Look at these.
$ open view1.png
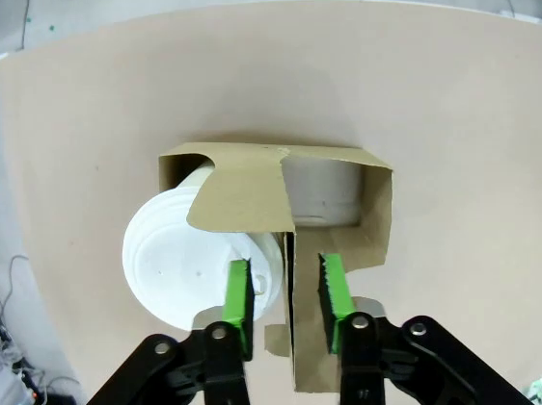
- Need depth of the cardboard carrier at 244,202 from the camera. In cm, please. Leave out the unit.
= 15.7
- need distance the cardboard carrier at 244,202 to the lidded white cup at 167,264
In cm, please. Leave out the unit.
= 6.0
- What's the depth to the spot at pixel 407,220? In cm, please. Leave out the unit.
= 36.2
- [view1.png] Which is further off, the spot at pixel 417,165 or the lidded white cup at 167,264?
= spot at pixel 417,165
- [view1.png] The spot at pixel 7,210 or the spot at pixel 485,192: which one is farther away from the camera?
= spot at pixel 7,210
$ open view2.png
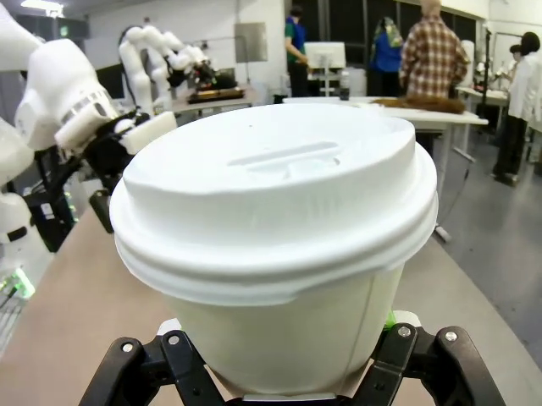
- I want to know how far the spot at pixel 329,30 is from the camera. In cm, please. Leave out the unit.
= 568.9
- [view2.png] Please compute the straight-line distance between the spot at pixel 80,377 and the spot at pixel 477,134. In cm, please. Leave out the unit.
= 572.5
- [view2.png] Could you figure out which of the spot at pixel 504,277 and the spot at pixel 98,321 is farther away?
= spot at pixel 504,277
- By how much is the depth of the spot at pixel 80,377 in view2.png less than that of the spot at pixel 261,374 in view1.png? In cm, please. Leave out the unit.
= 10.2
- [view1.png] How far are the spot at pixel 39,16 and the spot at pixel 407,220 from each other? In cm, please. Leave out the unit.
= 149.0
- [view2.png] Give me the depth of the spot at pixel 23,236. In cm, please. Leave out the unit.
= 57.3
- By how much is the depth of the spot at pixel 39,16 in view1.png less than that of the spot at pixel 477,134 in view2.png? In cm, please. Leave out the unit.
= 329.2
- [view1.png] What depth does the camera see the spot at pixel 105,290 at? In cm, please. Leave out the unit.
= 37.7
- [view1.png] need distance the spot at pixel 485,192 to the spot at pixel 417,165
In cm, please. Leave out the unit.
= 9.9
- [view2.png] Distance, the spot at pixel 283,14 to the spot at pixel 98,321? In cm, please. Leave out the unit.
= 662.9
